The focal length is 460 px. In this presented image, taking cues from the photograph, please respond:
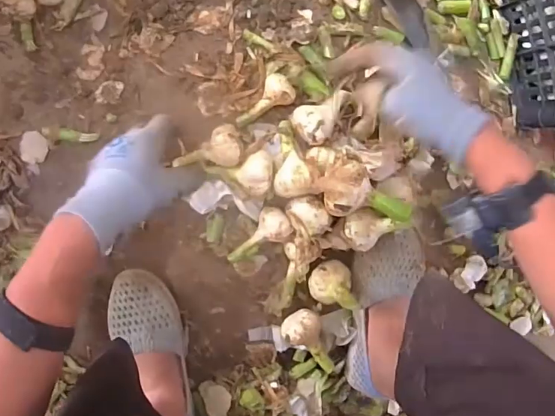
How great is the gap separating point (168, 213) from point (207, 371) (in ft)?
0.73

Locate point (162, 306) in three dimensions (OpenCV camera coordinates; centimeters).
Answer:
(-13.5, 11.9, 53.1)

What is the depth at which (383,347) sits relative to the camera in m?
0.55

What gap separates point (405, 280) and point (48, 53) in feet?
1.81

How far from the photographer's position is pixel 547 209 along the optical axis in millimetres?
343

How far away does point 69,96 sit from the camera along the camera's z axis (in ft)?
1.73

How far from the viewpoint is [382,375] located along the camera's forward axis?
550 mm

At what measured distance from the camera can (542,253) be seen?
351mm

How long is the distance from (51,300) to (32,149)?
29.7 cm

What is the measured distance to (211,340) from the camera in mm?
592

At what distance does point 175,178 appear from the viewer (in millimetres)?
380

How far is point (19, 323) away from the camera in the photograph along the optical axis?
0.930ft

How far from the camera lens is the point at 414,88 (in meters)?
0.39

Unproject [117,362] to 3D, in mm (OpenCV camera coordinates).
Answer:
(-139, 139, 378)

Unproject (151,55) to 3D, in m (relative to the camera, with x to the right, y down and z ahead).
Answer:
(-0.154, -0.187, 0.534)

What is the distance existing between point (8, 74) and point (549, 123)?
2.396 feet

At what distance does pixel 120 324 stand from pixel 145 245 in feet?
0.35

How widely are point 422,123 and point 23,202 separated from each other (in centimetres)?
48.1
